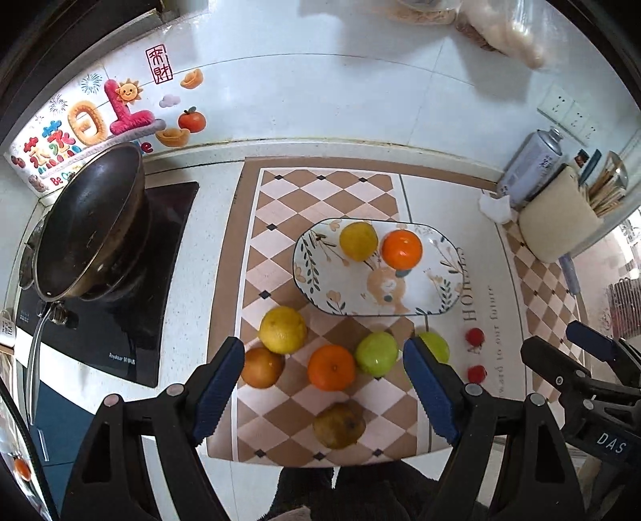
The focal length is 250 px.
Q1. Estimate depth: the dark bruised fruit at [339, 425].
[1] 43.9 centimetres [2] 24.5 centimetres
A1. [2] 24.5 centimetres

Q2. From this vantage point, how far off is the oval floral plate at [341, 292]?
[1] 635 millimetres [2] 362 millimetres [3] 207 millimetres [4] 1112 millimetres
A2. [2] 362 millimetres

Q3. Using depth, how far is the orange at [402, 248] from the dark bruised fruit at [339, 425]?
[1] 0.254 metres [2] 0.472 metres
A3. [1] 0.254 metres

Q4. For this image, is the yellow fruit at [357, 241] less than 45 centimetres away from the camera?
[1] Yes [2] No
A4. [1] Yes

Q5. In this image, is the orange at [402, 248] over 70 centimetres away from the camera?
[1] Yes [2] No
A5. [2] No

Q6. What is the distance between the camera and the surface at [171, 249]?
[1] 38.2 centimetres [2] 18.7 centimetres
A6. [1] 38.2 centimetres

